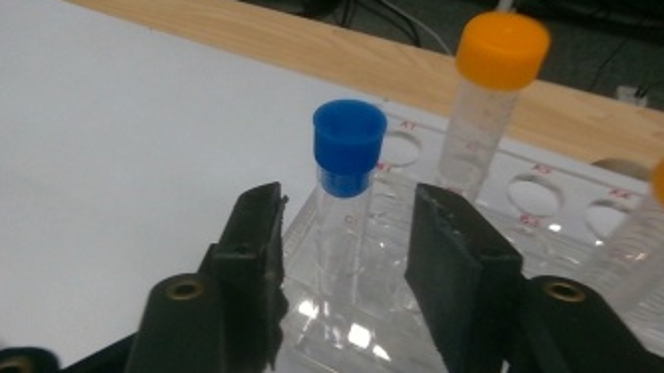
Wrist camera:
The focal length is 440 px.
Prompt: How far should the jaws open to grab the blue cap? Tell me briefly.
Response: Maybe 1.4cm.

Prompt: For this image, determine the depth of the blue cap. Answer in a sentence.
Response: I'd estimate 9.7cm.

Prompt: Length of the blue cap (longest side)? Tell me briefly.
Response: Around 2.3cm, longest side.

